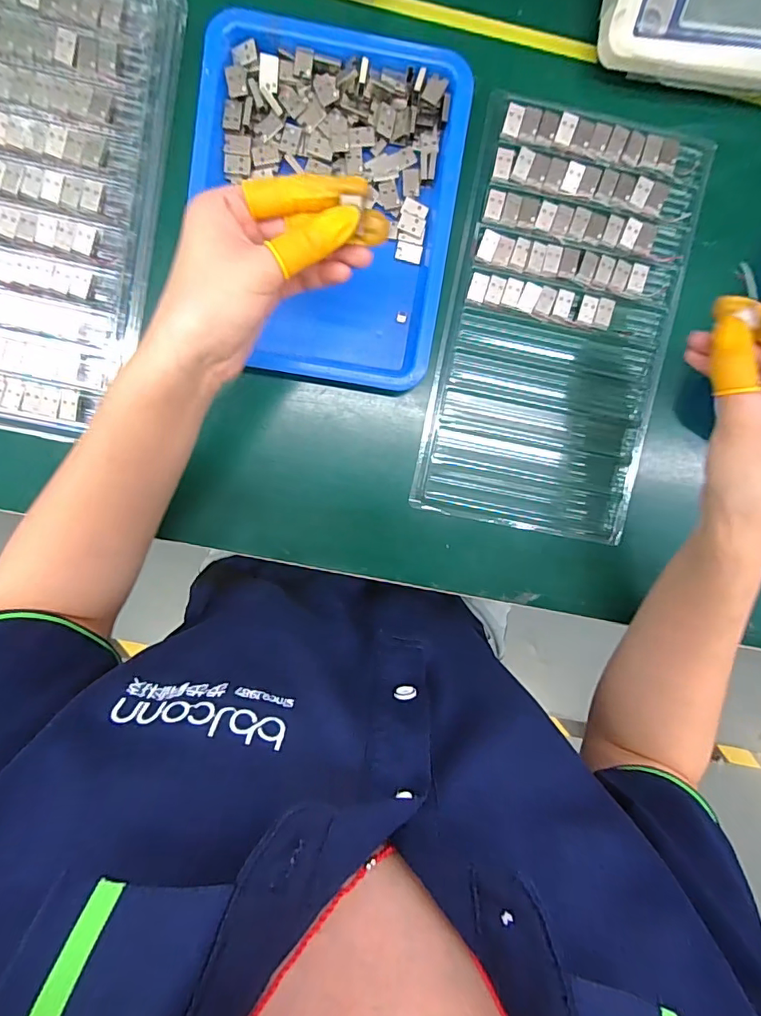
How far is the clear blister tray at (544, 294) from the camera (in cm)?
36.1
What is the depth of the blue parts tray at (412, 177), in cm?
33.0
